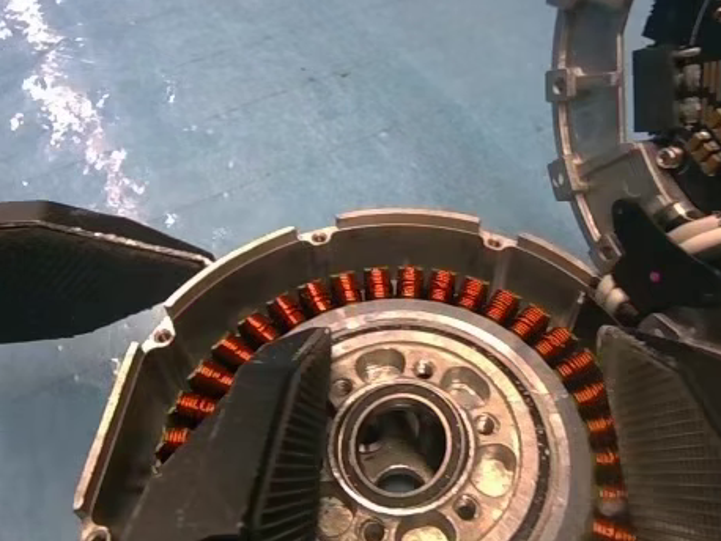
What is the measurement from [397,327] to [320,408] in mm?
24

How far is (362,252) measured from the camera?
0.119m

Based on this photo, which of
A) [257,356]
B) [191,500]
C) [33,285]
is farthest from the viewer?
[33,285]

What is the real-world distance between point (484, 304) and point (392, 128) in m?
0.096

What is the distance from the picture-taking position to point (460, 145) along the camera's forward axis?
187 millimetres

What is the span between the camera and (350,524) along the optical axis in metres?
0.088

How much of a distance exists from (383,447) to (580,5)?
7.9 centimetres

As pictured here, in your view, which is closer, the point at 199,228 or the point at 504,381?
the point at 504,381

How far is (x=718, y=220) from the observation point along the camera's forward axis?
9.3 centimetres

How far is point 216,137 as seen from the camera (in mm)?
192

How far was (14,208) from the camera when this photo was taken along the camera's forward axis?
110 millimetres

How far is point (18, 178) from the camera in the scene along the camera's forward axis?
18.2cm

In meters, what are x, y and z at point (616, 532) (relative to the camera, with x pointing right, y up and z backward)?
(0.035, -0.036, -0.083)

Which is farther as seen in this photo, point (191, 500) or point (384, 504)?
point (384, 504)

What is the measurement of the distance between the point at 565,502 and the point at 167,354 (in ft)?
0.227

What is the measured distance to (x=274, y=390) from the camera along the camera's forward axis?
78 mm

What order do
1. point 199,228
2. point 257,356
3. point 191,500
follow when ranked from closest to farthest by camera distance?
point 191,500 < point 257,356 < point 199,228

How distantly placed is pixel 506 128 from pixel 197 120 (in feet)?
0.317

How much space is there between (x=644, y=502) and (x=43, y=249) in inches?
4.05

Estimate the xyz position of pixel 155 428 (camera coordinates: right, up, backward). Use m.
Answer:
(-0.034, -0.026, -0.104)

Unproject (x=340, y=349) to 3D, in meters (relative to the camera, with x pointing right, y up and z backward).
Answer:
(-0.003, -0.013, -0.105)

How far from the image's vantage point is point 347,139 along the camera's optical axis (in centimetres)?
19.1
